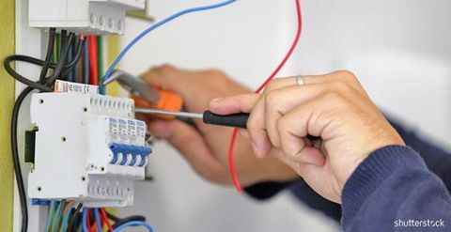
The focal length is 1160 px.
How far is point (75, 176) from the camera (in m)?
0.85
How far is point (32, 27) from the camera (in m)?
0.89
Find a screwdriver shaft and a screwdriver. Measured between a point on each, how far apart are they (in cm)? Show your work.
Screwdriver shaft: at (169, 113), depth ≈ 94.2 cm
Screwdriver: at (209, 117), depth ≈ 86.8 cm
Gap in the image plane ≈ 3.4 cm
Depth gap = 94.2 − 86.8 = 7.4 cm
Total distance = √(gap in the image plane² + depth gap²) = √(3.4² + 7.4²) = 8.1 cm
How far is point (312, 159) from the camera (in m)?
0.82
